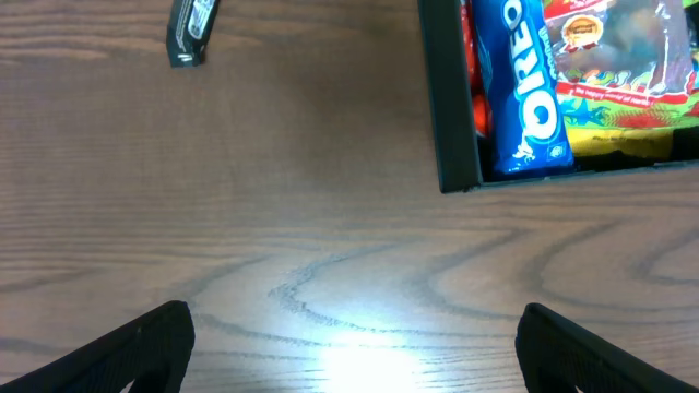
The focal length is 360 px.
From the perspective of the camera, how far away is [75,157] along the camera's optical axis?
0.30m

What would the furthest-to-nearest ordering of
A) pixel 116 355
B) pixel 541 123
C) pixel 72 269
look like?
pixel 72 269 → pixel 541 123 → pixel 116 355

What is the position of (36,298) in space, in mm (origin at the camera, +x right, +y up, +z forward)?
(-263, -84, 292)

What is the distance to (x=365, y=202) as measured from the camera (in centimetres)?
29.9

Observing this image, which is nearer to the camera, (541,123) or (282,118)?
(541,123)

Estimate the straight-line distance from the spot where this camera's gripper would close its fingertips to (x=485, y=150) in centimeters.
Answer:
19.3

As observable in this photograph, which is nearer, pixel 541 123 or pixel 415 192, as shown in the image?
pixel 541 123

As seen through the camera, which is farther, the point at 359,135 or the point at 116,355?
the point at 359,135

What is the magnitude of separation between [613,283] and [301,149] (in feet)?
0.95

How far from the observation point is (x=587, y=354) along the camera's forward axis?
0.07 m

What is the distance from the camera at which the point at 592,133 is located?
0.860 ft

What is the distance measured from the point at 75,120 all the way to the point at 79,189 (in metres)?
0.06

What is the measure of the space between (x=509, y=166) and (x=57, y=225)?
1.174 feet

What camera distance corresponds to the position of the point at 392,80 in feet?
0.99

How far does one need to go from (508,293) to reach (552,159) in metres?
0.13

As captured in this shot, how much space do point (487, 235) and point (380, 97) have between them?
0.486 feet

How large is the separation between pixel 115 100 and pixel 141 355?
0.971ft

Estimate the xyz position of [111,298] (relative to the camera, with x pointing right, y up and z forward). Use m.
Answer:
(-0.201, -0.084, 0.293)

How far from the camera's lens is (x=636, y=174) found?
30.3 centimetres

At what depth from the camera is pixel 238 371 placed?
0.963 feet

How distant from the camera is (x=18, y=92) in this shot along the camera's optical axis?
0.975 ft

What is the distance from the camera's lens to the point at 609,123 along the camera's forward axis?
0.818 ft

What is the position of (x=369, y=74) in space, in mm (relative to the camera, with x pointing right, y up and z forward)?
(15, 105, 303)

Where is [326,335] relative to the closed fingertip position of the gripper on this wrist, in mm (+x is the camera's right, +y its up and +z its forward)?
(-21, -82, 200)

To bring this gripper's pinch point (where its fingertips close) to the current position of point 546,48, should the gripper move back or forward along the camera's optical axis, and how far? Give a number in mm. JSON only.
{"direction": "forward", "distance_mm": 114}

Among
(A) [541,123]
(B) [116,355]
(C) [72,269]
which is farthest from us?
(C) [72,269]

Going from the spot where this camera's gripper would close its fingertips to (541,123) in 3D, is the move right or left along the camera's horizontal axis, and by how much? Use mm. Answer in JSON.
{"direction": "right", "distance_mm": 116}
